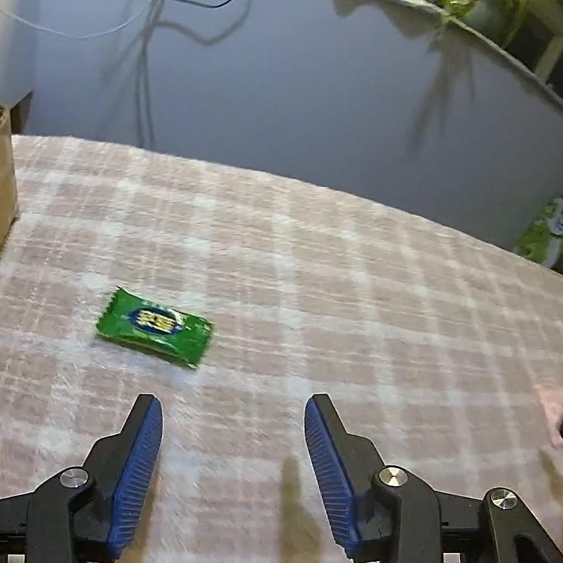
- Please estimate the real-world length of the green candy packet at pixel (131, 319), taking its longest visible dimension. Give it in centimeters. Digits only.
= 4.6
